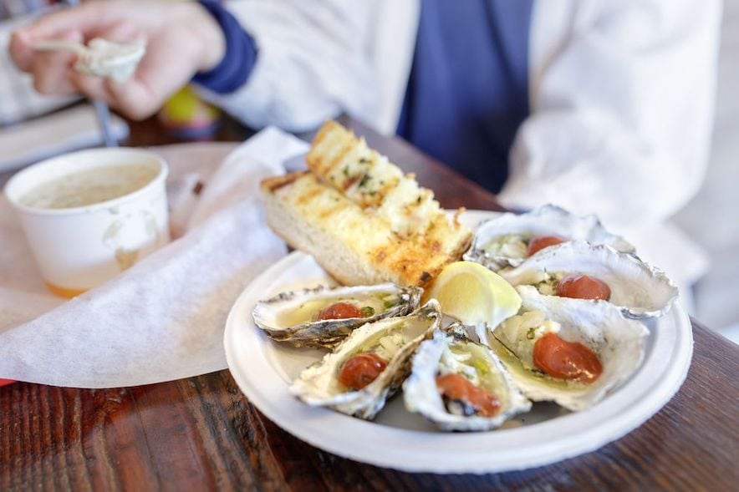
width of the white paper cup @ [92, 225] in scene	88 mm
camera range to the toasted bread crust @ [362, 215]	585 mm
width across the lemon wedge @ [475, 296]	29 mm
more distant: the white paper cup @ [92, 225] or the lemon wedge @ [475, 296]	The white paper cup
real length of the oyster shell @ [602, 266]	92 mm
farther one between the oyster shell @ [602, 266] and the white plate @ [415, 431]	The oyster shell
